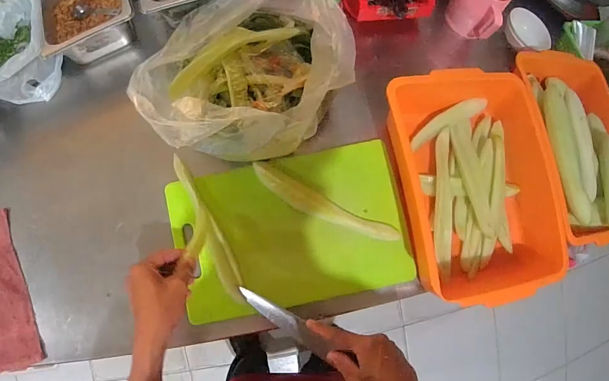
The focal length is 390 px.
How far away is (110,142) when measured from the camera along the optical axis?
56.9 cm

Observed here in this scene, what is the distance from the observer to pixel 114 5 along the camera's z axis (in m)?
0.567

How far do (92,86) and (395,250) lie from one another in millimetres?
553

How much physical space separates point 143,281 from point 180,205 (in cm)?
16.3

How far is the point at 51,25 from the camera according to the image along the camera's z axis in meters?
0.534

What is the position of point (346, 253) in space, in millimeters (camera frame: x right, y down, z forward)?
(58, 83, 531)

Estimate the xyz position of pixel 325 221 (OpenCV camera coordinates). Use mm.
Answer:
(28, 41, 534)

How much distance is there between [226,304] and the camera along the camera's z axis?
0.509 meters

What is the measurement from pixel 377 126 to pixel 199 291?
1.157ft

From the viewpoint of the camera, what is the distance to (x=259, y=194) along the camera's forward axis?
533 mm

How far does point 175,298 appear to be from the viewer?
1.266 feet

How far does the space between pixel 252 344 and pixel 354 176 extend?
90.8 cm

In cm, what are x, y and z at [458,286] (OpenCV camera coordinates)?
(23.2, 12.7, 53.3)

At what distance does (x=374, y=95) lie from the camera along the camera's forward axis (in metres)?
0.593

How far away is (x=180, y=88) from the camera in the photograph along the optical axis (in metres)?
0.465

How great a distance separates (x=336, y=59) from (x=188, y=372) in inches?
48.62

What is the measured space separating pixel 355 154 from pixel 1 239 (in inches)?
22.86

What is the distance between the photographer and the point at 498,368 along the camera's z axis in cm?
137.6
